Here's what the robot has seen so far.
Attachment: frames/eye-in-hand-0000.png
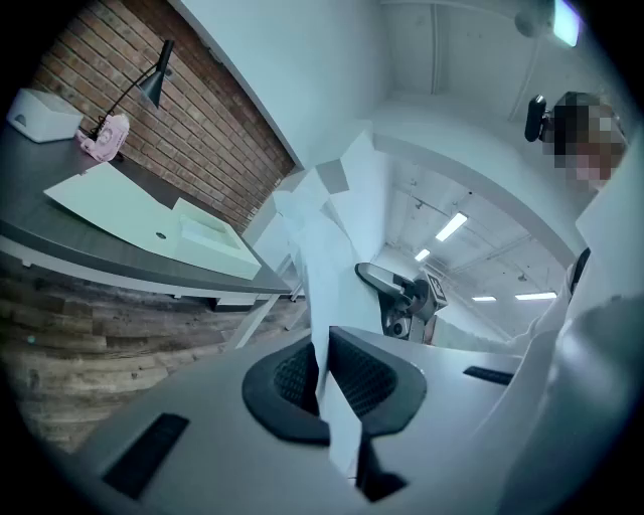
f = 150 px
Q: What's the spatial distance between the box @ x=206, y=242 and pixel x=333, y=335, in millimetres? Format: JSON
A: {"result_mm": 357}
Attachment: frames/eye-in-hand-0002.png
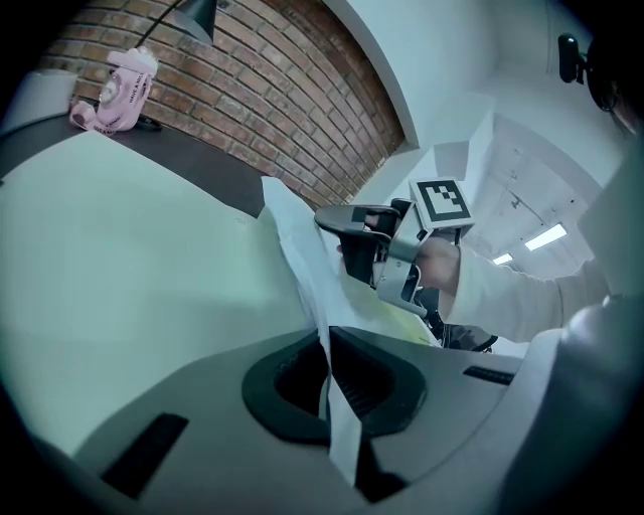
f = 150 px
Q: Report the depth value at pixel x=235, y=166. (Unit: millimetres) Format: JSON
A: {"result_mm": 396}
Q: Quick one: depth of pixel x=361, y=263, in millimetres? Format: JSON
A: {"result_mm": 216}
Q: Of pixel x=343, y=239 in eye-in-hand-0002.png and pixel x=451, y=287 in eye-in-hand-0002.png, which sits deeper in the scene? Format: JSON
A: {"result": "pixel x=343, y=239 in eye-in-hand-0002.png"}
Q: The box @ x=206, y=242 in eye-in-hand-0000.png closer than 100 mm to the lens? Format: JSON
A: {"result": false}
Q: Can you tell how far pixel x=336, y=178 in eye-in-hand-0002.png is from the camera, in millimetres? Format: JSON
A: {"result_mm": 767}
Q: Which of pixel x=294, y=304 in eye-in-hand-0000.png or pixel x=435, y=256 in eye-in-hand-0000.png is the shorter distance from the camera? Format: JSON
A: {"result": "pixel x=294, y=304 in eye-in-hand-0000.png"}
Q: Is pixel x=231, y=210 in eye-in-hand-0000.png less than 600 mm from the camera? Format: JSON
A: {"result": false}
